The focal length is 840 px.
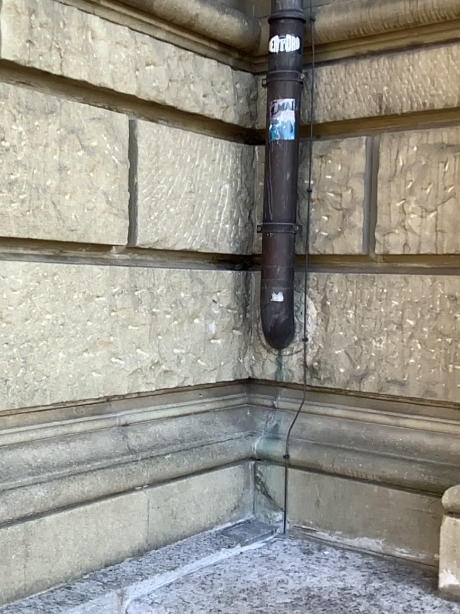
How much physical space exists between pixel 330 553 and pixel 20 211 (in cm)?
157

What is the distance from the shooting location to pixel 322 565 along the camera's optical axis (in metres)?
2.81

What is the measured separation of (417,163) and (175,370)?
1151 mm

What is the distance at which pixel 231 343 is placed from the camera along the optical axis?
3.39 meters

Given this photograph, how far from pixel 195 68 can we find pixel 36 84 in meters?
0.79

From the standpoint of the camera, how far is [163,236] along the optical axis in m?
3.03

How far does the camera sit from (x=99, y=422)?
2.85 m

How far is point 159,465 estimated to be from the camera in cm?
291

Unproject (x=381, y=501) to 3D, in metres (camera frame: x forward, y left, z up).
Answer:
(2.97, -0.54, -0.69)

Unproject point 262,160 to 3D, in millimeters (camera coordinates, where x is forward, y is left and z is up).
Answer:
(3331, -130, 582)

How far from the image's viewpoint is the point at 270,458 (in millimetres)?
3396

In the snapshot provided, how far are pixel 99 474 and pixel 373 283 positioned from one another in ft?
3.93

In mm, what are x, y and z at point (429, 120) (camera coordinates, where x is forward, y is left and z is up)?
(2968, -706, 660)

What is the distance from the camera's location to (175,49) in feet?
10.1

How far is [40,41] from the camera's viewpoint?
2.53m

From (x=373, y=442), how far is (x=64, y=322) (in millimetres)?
1192

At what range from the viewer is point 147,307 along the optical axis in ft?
9.75
